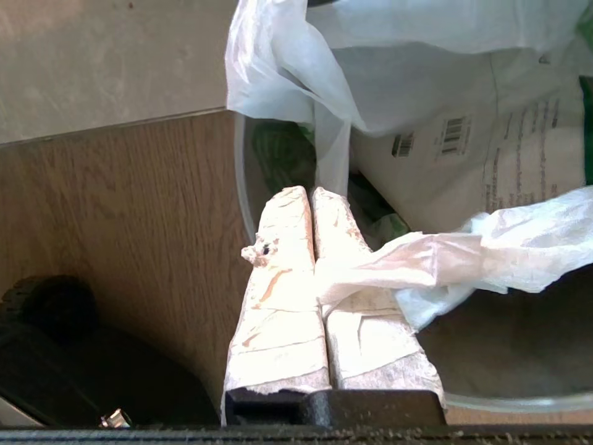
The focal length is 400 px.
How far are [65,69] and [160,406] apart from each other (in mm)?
477

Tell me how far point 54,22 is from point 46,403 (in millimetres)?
483

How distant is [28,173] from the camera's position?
24.14 inches

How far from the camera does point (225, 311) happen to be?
58.6 cm

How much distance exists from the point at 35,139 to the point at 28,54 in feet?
0.398

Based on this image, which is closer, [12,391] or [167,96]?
[12,391]

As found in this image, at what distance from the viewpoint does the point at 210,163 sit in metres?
0.520

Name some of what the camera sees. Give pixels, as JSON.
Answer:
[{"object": "trash bag", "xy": [495, 246]}]

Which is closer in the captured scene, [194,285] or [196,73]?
[196,73]

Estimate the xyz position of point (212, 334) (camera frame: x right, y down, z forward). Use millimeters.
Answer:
(-129, 171, 605)

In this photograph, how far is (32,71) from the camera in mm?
556

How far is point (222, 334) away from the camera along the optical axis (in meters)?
0.604

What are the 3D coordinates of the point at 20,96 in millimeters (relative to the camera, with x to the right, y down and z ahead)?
(-413, -189, 574)

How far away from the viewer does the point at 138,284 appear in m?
0.617

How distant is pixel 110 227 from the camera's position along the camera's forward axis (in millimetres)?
597

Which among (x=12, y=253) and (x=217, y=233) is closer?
(x=217, y=233)

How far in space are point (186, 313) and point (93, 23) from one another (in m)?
0.424

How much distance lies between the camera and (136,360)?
0.564 metres
